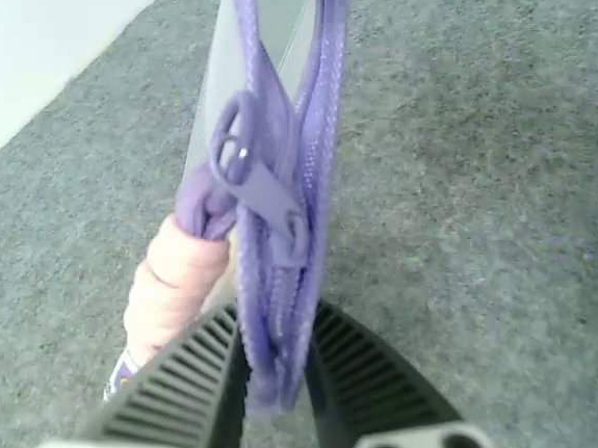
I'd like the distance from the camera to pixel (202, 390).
92 millimetres
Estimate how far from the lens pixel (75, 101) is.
447 millimetres
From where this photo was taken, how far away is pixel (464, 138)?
293 millimetres
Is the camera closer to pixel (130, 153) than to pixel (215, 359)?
no
